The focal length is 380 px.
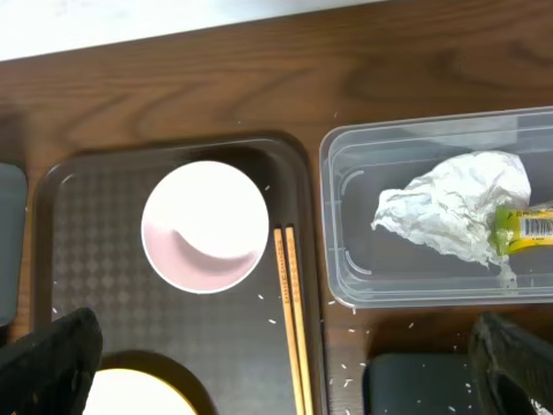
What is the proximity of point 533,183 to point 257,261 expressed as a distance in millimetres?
268

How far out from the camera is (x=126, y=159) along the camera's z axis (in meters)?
0.410

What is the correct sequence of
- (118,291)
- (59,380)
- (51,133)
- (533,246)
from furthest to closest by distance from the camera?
(51,133), (118,291), (533,246), (59,380)

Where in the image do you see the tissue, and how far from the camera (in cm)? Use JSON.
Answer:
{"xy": [451, 208], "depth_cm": 33.3}

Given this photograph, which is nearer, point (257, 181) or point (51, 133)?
point (257, 181)

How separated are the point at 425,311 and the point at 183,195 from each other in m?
0.256

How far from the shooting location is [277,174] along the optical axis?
383 millimetres

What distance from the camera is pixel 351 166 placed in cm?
36.9

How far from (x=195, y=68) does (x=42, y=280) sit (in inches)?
11.28

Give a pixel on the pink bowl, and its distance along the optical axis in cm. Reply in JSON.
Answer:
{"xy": [204, 226], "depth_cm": 38.1}

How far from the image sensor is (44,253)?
41.1cm

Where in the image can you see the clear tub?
[341, 219]

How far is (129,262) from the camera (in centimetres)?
39.6

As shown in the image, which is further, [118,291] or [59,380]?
[118,291]

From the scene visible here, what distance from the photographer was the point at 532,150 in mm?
346

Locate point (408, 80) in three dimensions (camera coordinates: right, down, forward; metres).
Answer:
(0.135, -0.130, 0.378)

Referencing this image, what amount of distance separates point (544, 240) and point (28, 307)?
0.509 metres

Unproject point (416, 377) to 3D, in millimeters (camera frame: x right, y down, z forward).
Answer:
(129, 156, 342)

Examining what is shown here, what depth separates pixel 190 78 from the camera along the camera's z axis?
0.414m

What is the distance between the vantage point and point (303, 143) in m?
0.385
